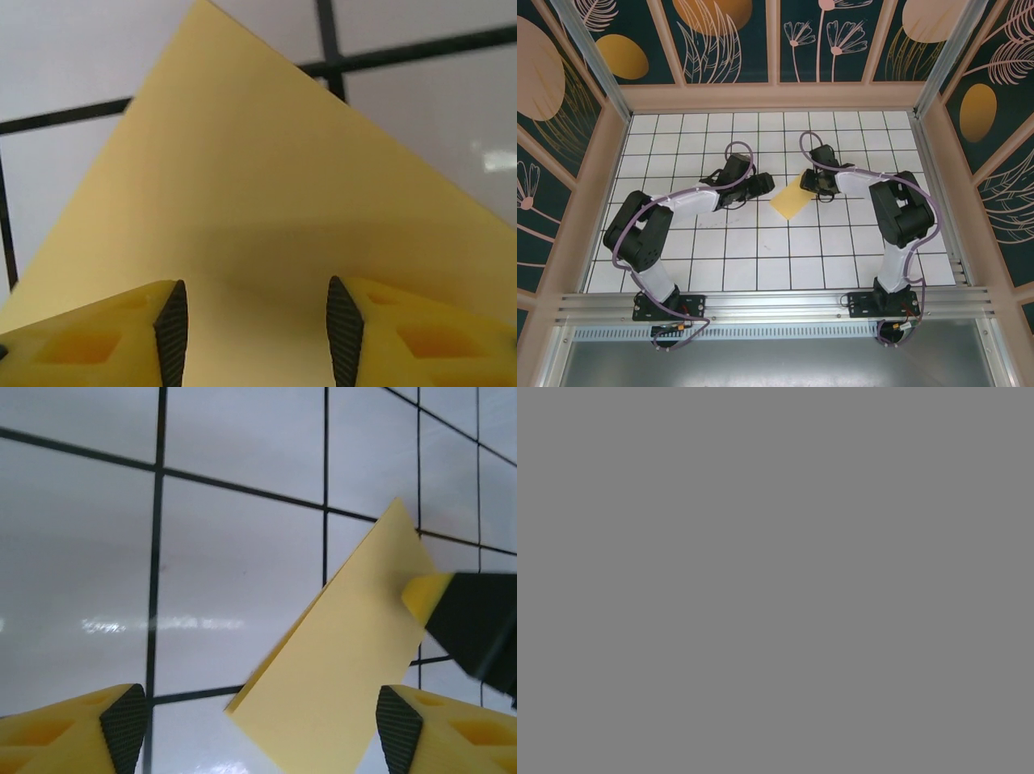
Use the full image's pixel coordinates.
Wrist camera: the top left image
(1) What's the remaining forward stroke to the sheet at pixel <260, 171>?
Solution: about 0.7 in
